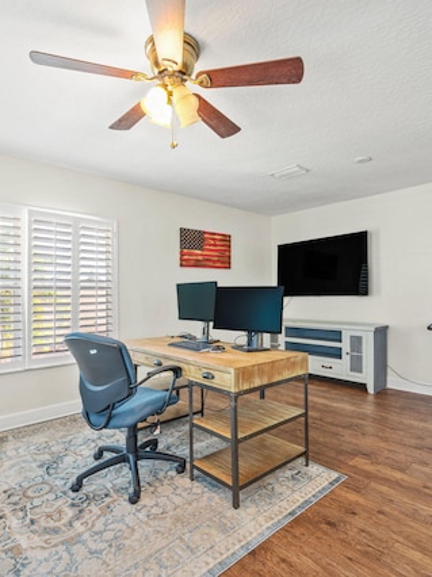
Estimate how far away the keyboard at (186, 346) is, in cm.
273.8
